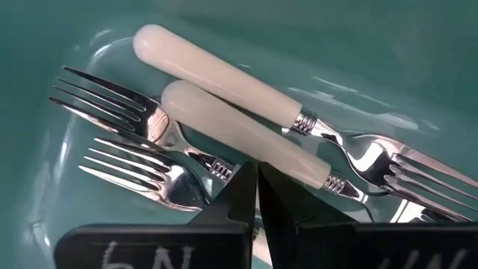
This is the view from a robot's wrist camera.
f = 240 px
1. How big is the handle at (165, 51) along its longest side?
about 9.1 centimeters
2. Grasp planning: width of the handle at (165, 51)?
about 1.7 centimeters
